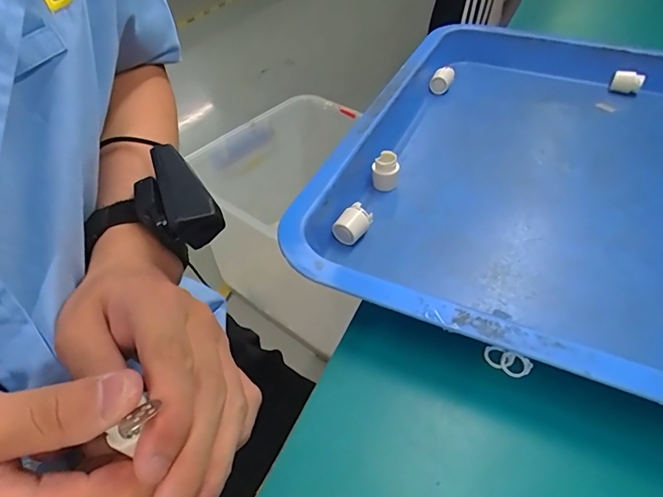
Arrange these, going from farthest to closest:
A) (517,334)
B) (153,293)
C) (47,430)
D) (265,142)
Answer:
(265,142) → (517,334) → (153,293) → (47,430)

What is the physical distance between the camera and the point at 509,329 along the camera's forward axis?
0.230 meters

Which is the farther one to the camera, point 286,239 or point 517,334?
point 286,239

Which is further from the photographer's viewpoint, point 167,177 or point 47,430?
point 167,177

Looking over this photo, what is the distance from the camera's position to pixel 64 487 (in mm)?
145

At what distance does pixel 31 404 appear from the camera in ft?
0.473

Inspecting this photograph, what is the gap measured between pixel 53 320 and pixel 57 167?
3.09 inches

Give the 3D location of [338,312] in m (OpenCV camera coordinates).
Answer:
(0.015, 0.141, 0.982)

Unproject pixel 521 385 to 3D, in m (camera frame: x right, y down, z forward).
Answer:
(0.105, 0.076, 0.251)

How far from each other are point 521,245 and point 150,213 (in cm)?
24.8

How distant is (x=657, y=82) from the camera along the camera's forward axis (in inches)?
19.37

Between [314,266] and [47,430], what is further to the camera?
[314,266]

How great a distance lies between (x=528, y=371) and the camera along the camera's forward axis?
9.91 inches

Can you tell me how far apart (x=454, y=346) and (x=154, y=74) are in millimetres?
316

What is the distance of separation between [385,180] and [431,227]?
0.175ft

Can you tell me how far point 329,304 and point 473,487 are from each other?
28.35 inches

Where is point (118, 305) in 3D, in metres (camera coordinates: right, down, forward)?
(-0.098, 0.026, 0.202)

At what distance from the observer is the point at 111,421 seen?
148 mm

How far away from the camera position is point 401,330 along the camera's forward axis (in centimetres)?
27.1

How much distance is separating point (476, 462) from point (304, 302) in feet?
2.508

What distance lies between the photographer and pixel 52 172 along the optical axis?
20.9 cm

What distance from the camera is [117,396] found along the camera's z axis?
0.150 meters

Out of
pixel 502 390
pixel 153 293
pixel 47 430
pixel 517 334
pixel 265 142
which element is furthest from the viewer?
pixel 265 142
